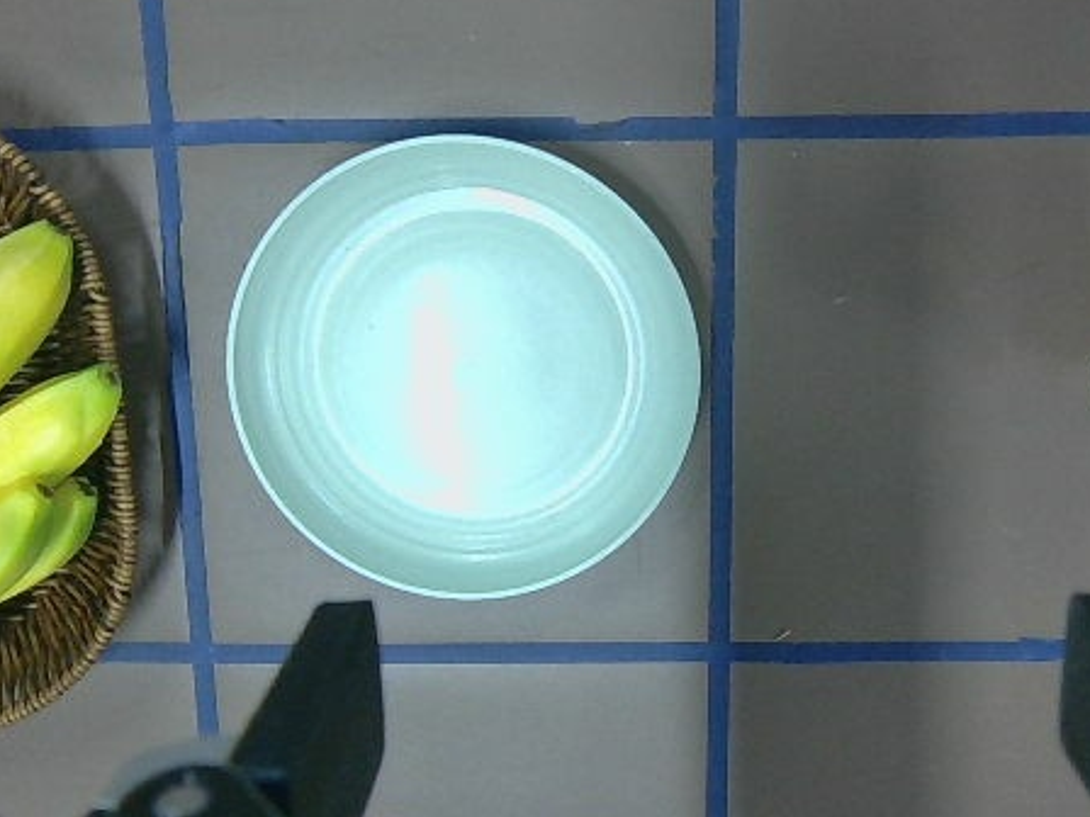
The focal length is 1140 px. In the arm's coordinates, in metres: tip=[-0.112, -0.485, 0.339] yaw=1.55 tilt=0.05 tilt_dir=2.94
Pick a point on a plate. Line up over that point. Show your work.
Plate: pixel (463, 339)
Going straight down, the gripper lands at: (676, 321)
Offset right in the picture ≈ -0.092 m
Offset up in the picture ≈ -0.008 m
Picture right, in the arm's axes = (cos(yaw), sin(yaw)) = (cos(1.55), sin(1.55)) = (0.021, 1.000)
Picture up, in the arm's axes = (-sin(yaw), cos(yaw)) = (-1.000, 0.021)
Move = offset right × picture right + offset up × picture up = -0.092 × (0.021, 1.000) + (-0.008) × (-1.000, 0.021) = (0.006, -0.092) m
Target = tip + move = (-0.112, -0.485) + (0.006, -0.092) = (-0.106, -0.577) m
Length of the move = √(0.006² + (-0.092)²) = 0.092 m
Lined up to begin with (within 0.02 m)? 0.092 ≥ 0.02, so no
